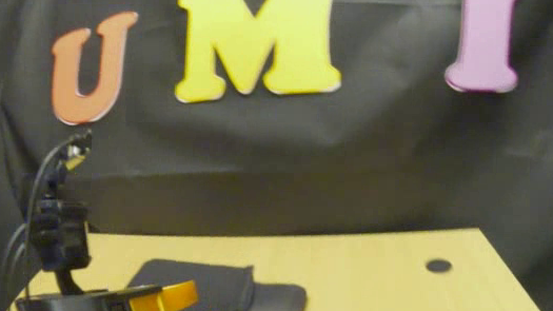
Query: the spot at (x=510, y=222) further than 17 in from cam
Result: yep
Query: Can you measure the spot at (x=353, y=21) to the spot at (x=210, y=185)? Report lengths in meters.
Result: Estimated: 0.488 m.
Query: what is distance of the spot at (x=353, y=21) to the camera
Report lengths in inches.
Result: That's 24.3 in.
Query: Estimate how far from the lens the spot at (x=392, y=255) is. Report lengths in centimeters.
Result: Maybe 62.7 cm.
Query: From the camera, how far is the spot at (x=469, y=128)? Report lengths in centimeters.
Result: It's roughly 62.3 cm from the lens.
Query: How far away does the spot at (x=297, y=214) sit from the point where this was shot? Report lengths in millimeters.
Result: That's 749 mm.
